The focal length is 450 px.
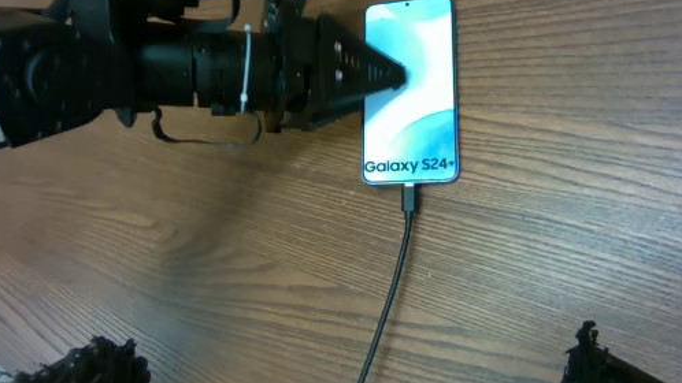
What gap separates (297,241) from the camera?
408mm

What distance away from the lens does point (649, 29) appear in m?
0.293

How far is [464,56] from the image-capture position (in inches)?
14.05

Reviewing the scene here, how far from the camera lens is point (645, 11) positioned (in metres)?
0.296

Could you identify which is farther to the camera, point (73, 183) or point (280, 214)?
point (73, 183)

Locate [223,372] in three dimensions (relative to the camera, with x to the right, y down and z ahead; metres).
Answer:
(-0.112, 0.175, 0.425)

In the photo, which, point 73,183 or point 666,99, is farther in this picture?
point 73,183

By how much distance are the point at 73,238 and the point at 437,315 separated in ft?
1.652

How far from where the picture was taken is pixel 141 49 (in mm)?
288

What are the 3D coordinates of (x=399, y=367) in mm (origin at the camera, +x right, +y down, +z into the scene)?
(45, 136, 339)

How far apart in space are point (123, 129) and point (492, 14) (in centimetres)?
46.4

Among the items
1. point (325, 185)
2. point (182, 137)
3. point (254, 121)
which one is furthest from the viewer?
point (182, 137)

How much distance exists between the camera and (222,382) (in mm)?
424

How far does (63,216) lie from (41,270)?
8.2 centimetres

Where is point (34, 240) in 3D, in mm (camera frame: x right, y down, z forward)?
(-440, 70, 644)

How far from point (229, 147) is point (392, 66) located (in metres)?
0.210

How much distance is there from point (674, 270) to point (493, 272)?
4.25 inches

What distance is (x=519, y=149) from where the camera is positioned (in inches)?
12.68

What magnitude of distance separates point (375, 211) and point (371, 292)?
6.7 cm

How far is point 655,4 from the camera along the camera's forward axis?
0.294 metres

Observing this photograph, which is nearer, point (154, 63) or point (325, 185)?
point (154, 63)

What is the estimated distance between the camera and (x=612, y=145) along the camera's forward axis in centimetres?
29.1

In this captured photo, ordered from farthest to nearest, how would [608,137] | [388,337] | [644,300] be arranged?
[388,337]
[608,137]
[644,300]
